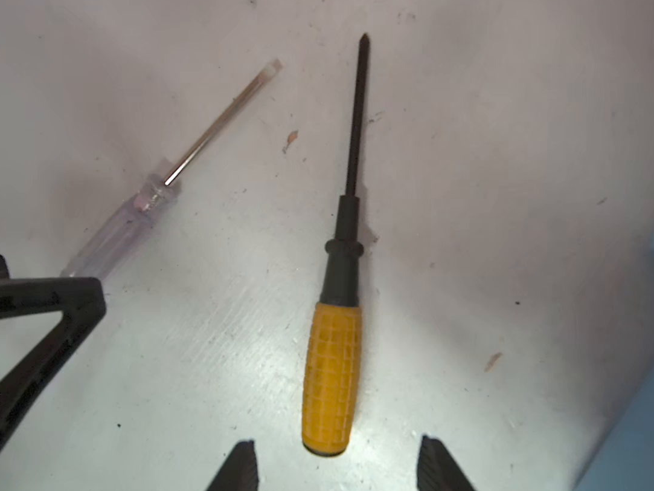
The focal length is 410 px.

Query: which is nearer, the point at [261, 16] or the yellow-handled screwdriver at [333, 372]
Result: the yellow-handled screwdriver at [333, 372]
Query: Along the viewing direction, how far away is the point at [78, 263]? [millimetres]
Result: approx. 202 millimetres
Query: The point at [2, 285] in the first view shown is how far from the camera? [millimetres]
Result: approx. 121 millimetres
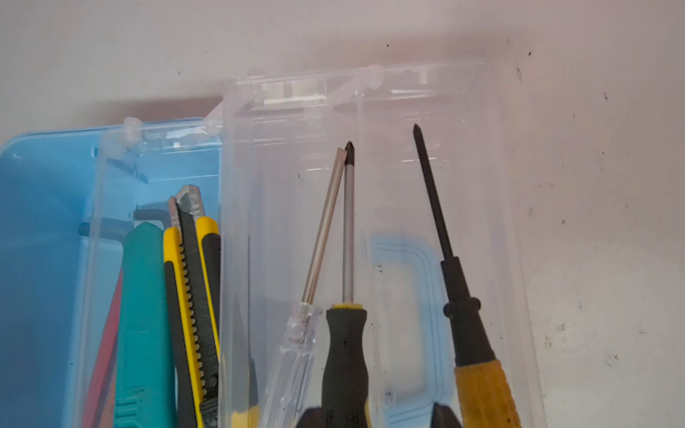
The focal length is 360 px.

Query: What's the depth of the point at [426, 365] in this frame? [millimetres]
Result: approx. 253 millimetres
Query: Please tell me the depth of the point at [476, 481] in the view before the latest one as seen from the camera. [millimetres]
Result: approx. 168 millimetres
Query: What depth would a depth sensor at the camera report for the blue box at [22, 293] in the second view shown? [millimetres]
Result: approx. 256 millimetres
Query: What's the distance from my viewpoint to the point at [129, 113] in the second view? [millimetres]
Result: approx. 335 millimetres
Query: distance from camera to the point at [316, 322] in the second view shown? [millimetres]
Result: approx. 160 millimetres
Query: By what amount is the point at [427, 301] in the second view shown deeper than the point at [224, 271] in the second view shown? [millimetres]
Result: approx. 69 millimetres
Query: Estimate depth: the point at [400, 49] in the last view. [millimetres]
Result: approx. 320 millimetres
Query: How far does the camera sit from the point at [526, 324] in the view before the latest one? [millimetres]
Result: approx. 162 millimetres
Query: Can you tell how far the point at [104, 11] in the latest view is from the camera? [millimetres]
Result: approx. 366 millimetres
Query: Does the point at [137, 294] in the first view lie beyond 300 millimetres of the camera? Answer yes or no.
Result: no
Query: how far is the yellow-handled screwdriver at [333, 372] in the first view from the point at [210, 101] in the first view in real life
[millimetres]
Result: approx. 127 millimetres
